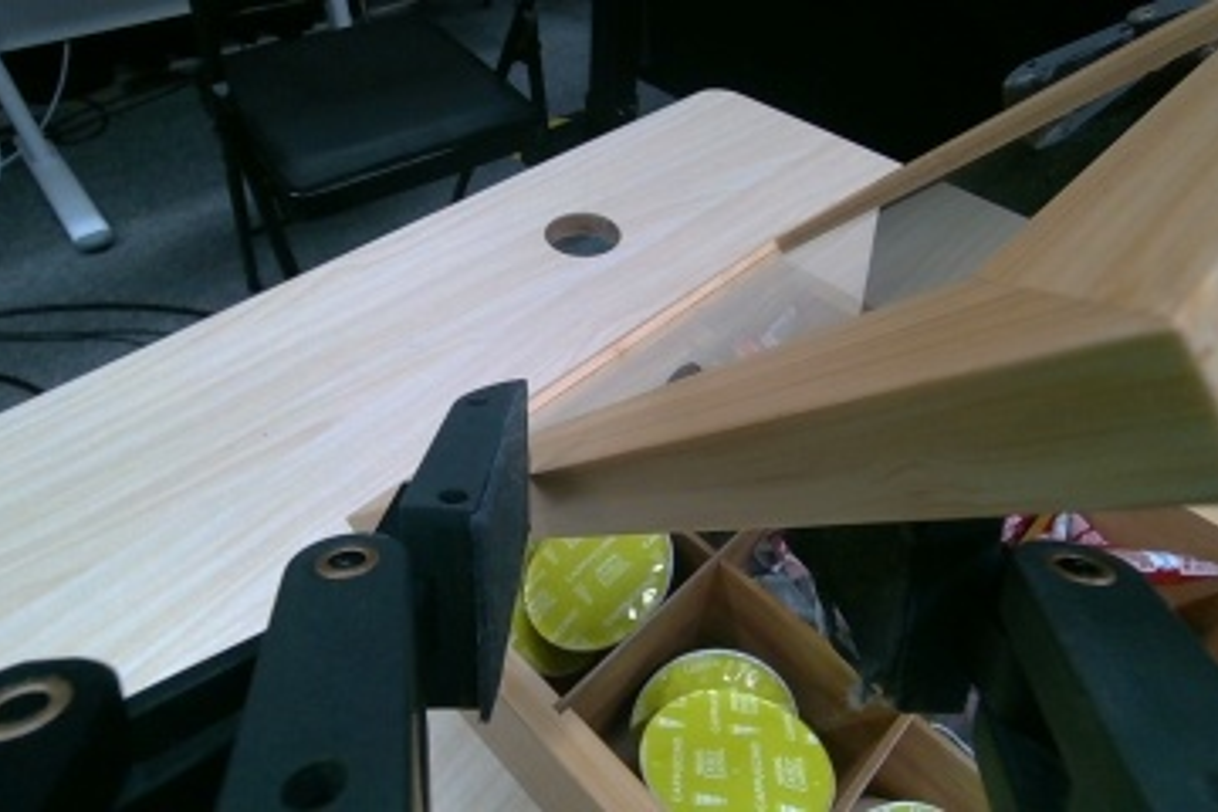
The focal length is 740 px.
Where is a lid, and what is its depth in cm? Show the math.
Location: (732, 752)
Opposite edges: (641, 751), (823, 751)
Size in the image = 823 − 641 = 182 px
Physical size ≈ 5.2 cm
Depth = focal length × physical size / size in the image = 740 × 5.2 / 182 = 21.1 cm
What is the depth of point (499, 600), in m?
0.083
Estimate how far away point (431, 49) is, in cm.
114.7
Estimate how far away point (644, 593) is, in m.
0.229
